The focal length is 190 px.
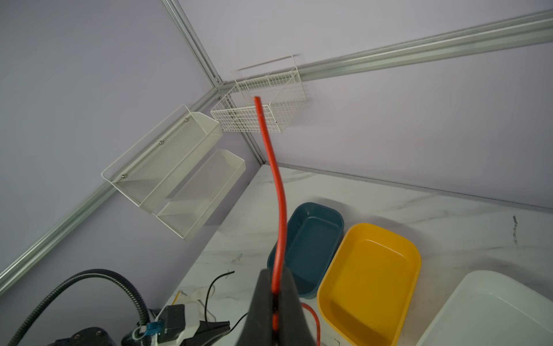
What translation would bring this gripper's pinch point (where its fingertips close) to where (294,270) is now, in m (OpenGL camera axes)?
(0.065, -0.235, -0.479)

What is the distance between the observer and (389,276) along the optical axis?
0.470 m

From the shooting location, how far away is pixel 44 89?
0.455m

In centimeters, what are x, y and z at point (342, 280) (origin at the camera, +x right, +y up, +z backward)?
(18.2, -27.7, -50.5)

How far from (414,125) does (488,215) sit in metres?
0.270

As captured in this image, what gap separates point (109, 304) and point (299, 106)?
0.846m

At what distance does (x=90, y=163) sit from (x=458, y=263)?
3.114 ft

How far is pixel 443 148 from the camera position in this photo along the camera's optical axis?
486mm

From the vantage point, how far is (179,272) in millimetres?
763

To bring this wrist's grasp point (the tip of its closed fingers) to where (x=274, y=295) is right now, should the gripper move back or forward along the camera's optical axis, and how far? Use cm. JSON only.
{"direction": "back", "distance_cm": 1.9}

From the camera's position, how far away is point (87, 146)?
0.523m

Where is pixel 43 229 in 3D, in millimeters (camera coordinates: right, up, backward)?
(-573, -146, -483)

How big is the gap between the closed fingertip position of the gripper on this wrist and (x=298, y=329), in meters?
0.036

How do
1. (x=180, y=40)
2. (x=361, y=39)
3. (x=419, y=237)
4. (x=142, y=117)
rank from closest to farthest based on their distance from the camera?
(x=361, y=39), (x=419, y=237), (x=142, y=117), (x=180, y=40)

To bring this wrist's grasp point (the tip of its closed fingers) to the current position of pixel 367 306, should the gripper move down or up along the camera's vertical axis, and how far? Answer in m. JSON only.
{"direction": "down", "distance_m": 0.253}

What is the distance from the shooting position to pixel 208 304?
2.038 ft

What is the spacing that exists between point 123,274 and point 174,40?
2.421ft

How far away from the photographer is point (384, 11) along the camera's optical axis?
367mm

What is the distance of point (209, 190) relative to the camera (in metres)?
0.784

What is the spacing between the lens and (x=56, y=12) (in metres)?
0.453

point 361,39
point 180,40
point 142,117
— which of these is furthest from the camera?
point 180,40

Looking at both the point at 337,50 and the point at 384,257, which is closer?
the point at 337,50

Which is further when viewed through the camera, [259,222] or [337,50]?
[259,222]

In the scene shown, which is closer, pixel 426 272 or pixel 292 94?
pixel 426 272

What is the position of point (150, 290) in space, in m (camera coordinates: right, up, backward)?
(-0.438, -0.409, -0.690)

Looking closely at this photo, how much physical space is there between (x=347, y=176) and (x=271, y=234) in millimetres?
350

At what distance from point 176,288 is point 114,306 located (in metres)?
0.191
